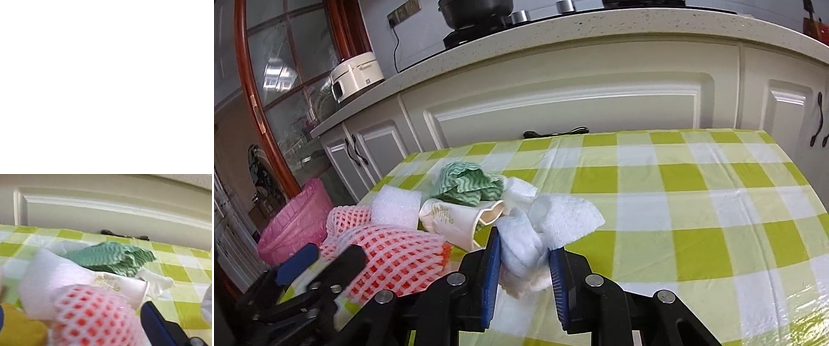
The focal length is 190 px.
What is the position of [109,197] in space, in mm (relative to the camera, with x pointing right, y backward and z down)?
(11, -446, -153)

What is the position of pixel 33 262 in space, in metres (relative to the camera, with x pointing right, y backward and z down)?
(-0.080, -0.198, 0.003)

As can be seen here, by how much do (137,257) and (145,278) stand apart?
4.6cm

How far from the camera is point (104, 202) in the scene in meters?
0.453

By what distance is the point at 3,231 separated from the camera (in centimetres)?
40.5

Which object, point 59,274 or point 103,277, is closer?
point 59,274

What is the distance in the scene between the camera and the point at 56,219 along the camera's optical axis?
0.478 meters

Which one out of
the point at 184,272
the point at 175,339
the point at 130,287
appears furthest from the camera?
the point at 184,272

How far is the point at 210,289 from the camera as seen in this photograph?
16.9cm

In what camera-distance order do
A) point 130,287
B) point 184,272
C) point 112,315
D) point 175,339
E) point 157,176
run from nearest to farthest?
point 175,339
point 112,315
point 130,287
point 184,272
point 157,176

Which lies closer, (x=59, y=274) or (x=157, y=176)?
(x=59, y=274)

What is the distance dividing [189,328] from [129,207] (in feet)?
1.061

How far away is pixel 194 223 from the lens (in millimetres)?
467

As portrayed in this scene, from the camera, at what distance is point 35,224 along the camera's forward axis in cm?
48.5

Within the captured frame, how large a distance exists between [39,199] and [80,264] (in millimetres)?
298

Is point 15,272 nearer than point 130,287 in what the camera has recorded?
No

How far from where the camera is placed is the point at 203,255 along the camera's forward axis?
0.447m

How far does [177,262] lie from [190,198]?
175 millimetres

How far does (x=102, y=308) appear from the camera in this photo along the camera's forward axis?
0.137 meters

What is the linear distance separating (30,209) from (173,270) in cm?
38.3

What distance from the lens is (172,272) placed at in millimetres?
351

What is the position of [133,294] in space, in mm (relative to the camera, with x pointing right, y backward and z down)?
(34, -223, 41)

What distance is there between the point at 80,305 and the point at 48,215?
393 mm
